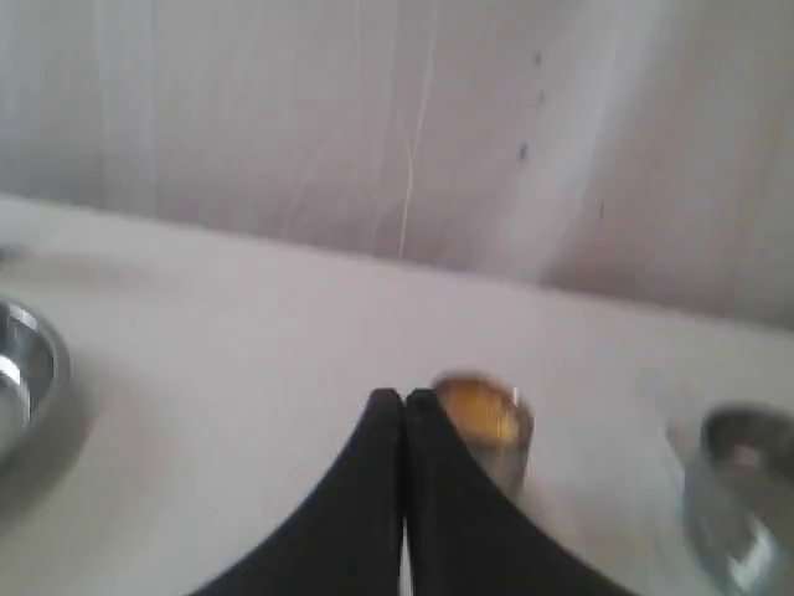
- how far forward must the claw go to be level with the rounded steel bowl @ (x=34, y=356)
No need to be exact. Tell me briefly.
- 11in or so.
- left shift needed to align gripper with the rounded steel bowl @ (x=34, y=356)? Reply YES or NO.
- YES
